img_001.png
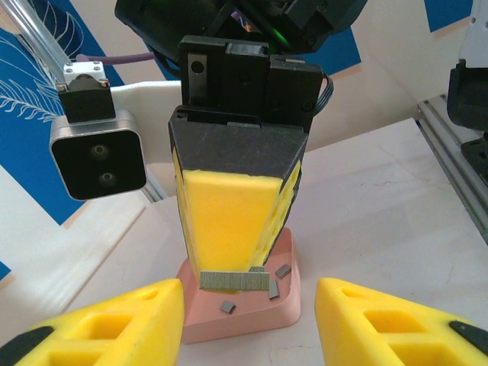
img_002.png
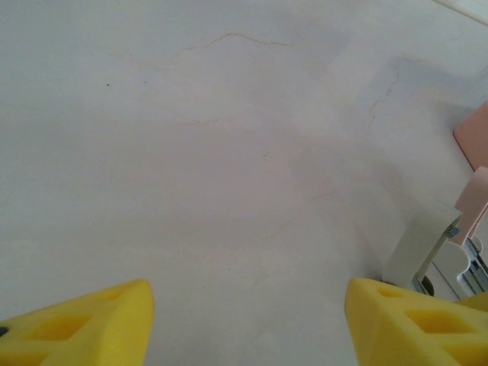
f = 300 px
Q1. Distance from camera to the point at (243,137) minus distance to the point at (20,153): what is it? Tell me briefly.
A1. Roughly 62 millimetres.

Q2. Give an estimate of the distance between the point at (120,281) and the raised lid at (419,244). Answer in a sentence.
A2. The distance is about 156 millimetres.

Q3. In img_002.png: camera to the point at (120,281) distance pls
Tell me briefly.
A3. Depth: 141 millimetres.

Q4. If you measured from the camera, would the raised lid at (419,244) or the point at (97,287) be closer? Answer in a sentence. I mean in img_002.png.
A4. Pretty sure it's the point at (97,287).

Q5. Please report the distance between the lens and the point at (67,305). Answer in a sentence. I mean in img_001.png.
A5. That's 624 millimetres.

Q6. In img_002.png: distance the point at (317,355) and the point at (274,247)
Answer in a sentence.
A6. It comes to 62 millimetres.

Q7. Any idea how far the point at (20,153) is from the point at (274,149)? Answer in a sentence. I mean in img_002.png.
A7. My estimate is 153 millimetres.

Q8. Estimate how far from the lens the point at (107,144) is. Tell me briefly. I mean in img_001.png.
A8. 154 millimetres or so.

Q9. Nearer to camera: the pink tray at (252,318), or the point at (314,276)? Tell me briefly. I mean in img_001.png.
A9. Should be the pink tray at (252,318).

